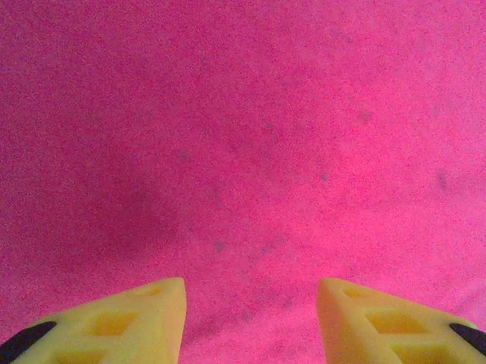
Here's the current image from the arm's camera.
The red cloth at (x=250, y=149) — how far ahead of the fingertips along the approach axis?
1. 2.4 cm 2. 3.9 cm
2
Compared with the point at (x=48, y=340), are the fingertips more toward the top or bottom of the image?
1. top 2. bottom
1
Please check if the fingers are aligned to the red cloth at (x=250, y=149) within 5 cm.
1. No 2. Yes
2
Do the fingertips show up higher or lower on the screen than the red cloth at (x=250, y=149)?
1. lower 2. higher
1
